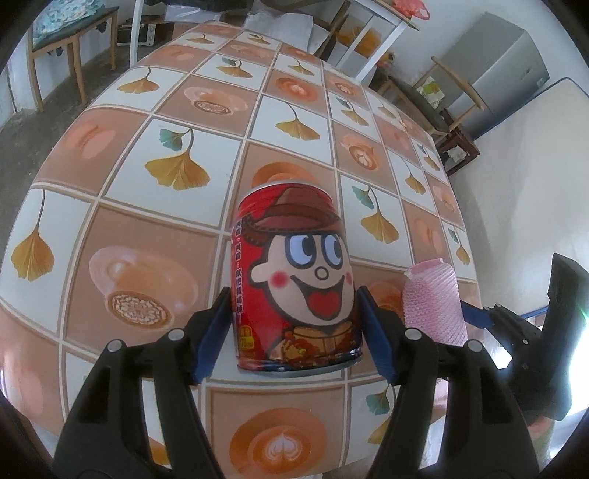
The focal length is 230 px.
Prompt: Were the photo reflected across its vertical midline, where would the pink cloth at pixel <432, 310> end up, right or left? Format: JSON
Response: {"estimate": "left"}

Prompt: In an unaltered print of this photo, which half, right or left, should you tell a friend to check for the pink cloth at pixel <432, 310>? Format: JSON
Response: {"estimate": "right"}

